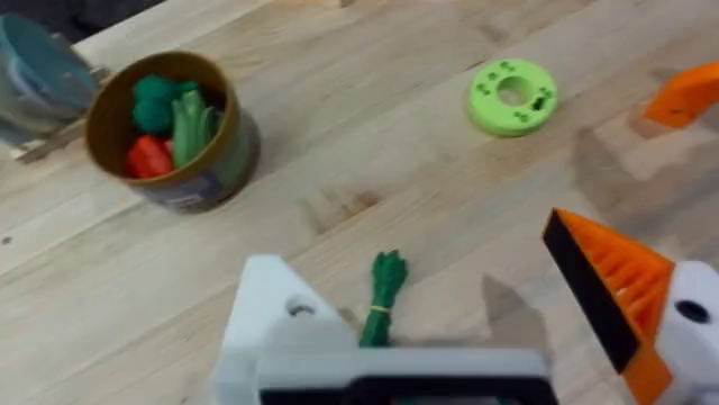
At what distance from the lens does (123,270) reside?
42.6 cm

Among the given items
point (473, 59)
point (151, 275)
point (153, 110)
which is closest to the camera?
point (153, 110)

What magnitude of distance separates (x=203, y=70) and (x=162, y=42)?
7.42 inches

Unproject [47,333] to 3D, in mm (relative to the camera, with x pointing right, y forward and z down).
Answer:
(-310, 410, 127)

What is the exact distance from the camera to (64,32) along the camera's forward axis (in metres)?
1.788

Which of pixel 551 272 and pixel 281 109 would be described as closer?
pixel 551 272

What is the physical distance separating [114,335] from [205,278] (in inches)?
4.01

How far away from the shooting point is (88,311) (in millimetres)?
414

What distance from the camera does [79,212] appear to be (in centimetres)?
45.7

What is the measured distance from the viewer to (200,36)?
531 millimetres

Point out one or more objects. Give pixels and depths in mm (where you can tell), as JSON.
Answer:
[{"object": "table", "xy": [371, 147], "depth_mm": 447}, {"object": "vegetable", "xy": [384, 297], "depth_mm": 366}, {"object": "bucket", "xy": [172, 129], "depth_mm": 393}, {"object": "ring", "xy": [513, 97]}]

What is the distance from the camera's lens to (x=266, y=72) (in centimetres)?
49.9

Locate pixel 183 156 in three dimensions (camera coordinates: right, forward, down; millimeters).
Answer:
(-162, 383, -46)

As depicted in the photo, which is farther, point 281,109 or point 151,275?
point 281,109

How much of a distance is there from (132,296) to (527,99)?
18.04 inches

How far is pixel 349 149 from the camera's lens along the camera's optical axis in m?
0.449

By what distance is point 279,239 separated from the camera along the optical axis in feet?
1.380

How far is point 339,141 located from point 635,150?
305 millimetres
